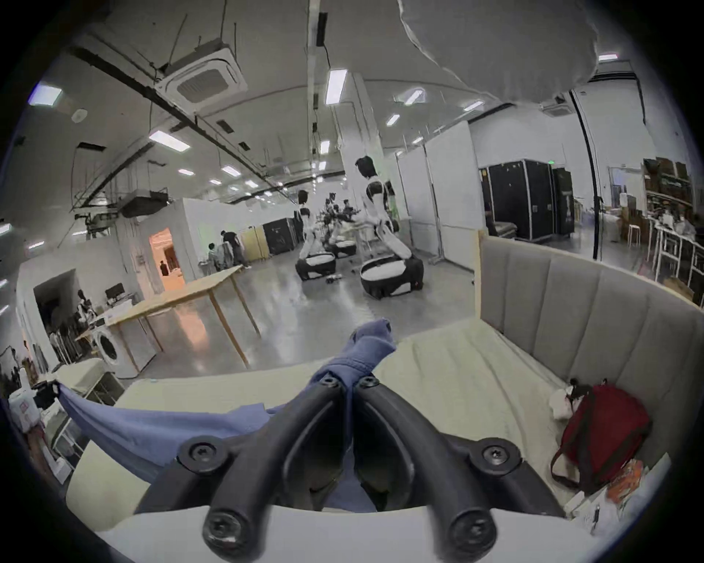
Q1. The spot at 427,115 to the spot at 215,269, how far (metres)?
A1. 9.77

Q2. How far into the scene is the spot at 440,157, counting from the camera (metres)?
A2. 2.19

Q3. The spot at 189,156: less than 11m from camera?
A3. yes

